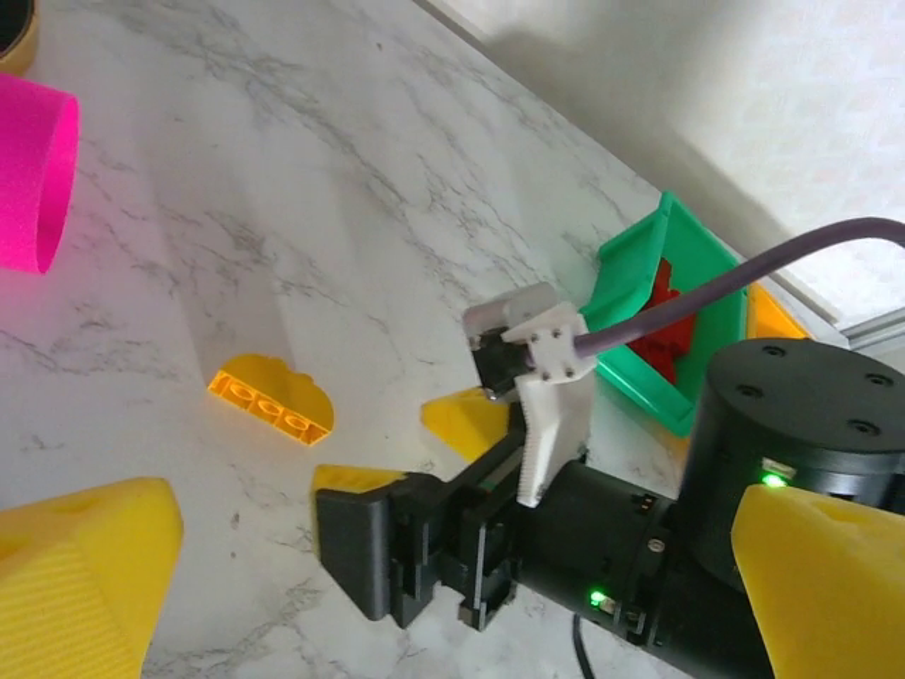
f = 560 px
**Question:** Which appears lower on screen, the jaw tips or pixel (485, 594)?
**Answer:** Pixel (485, 594)

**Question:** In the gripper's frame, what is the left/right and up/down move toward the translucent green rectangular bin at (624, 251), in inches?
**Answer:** 5.8 in right; 4.2 in down

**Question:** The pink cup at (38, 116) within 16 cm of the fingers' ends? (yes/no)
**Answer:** No

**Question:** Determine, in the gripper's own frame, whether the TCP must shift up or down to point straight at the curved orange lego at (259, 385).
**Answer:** Down

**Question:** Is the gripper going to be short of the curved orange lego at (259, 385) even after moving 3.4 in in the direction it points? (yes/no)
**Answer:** Yes

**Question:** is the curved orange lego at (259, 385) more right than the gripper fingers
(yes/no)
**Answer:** No

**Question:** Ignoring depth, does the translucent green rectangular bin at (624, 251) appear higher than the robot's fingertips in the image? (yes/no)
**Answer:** Yes

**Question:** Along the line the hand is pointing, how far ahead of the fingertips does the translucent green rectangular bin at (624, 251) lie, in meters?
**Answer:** About 0.407 m

